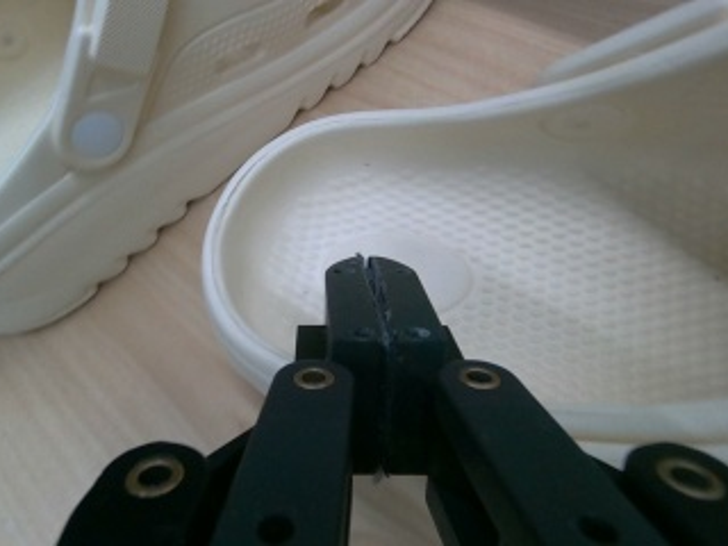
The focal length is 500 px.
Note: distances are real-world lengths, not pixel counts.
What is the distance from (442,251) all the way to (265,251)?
58 millimetres

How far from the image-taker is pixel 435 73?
19.7 cm

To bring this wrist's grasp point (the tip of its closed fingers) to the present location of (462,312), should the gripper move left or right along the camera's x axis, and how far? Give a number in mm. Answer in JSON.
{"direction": "right", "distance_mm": 30}

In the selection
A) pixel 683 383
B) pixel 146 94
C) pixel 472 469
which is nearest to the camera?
pixel 472 469

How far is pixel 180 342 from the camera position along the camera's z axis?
0.172 m

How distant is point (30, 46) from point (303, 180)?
0.122 m

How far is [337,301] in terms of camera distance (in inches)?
3.61

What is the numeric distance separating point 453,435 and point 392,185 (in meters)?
0.112

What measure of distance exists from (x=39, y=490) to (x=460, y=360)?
0.161 metres

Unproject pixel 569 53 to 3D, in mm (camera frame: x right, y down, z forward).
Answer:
(76, -81, 188)

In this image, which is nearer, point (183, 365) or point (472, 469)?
point (472, 469)

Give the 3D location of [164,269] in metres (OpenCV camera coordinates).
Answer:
(-0.077, -0.001, 0.185)

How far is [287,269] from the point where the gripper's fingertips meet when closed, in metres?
0.057

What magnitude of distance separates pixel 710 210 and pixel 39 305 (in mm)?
215

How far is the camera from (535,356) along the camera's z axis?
141mm

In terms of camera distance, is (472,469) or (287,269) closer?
(472,469)

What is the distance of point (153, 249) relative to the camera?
0.622ft

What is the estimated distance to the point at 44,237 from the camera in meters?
0.154

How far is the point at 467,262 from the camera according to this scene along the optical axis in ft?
0.535

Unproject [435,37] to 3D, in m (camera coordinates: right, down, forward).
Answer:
(0.029, -0.096, 0.204)

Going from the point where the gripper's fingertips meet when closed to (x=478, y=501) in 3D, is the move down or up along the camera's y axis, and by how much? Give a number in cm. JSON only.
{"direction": "down", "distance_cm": 2.4}

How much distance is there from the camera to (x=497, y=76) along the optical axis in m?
0.191

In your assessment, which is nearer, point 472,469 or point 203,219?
point 472,469

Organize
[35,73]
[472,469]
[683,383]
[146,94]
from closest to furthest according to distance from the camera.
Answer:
[472,469] < [683,383] < [146,94] < [35,73]

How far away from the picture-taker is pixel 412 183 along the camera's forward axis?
167mm

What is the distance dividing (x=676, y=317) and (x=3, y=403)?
0.736ft

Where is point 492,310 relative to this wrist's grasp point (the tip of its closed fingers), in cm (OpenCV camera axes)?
(3.8, 0.5, 3.9)
